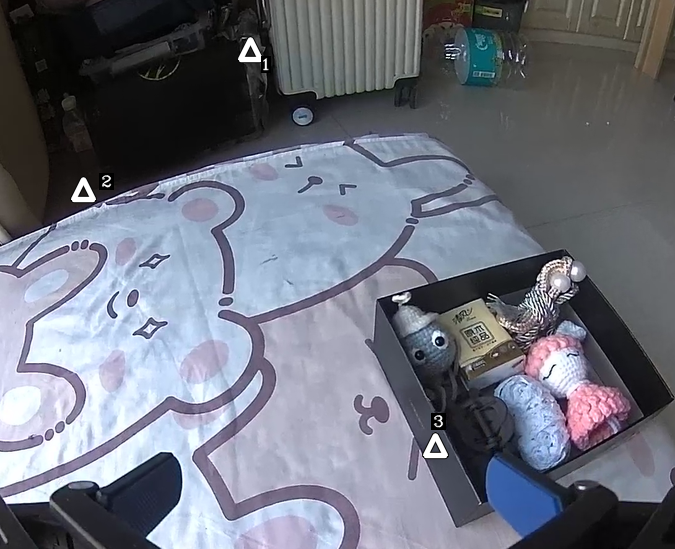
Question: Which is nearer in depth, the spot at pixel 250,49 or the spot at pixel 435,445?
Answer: The spot at pixel 435,445 is nearer.

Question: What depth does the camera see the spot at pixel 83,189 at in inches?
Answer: Looks like 35 in.

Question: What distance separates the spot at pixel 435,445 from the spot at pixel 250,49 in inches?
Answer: Around 34 in.

